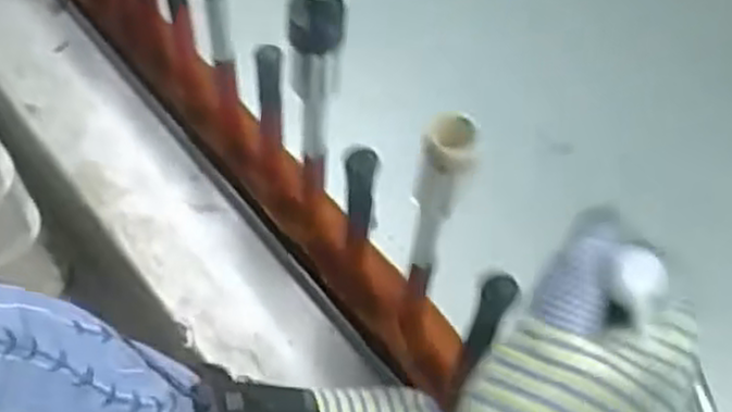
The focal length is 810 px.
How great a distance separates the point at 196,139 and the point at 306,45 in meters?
0.255

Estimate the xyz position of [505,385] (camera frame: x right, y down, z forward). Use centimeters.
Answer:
(5.4, 7.0, 31.8)

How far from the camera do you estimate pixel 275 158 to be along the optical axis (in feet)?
2.007

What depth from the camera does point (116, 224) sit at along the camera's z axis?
626 mm

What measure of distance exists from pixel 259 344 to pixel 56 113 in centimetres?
27.2

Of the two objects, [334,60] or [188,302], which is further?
[188,302]

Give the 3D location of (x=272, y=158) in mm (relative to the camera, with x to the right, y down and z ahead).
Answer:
(-71, -36, 613)

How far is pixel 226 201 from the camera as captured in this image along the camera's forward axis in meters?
0.635

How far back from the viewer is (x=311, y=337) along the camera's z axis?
0.576m

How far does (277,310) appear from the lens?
0.589 m

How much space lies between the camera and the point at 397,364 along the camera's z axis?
0.546 metres

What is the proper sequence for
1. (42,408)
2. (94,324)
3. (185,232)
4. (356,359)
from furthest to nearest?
(185,232) → (356,359) → (94,324) → (42,408)

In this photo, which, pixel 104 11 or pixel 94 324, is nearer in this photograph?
pixel 94 324

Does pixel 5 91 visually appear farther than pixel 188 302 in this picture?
Yes

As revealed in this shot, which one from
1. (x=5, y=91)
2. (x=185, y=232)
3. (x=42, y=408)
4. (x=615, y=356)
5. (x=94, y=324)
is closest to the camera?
(x=615, y=356)

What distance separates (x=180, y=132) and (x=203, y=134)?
0.072ft

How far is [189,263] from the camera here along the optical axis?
0.604m

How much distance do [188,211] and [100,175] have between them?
79 mm

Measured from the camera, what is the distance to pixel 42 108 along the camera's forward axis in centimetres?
67.9

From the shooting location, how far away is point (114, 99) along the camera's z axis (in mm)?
678

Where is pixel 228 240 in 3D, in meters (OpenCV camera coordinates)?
(-0.104, 0.026, 0.617)

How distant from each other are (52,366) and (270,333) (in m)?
0.245

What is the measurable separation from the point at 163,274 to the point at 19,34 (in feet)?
0.919
